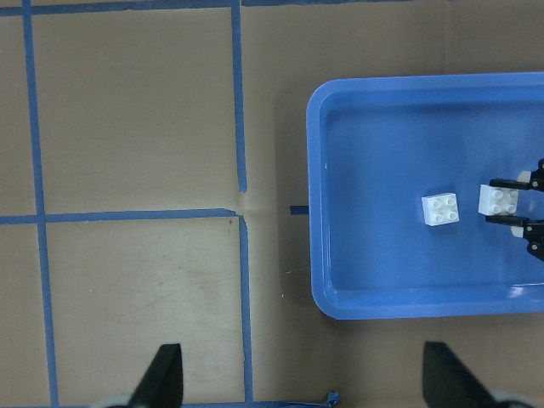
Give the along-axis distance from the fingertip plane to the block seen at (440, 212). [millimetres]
Around 288 mm forward.
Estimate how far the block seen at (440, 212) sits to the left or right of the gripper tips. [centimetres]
Looks like 17.6 cm right.
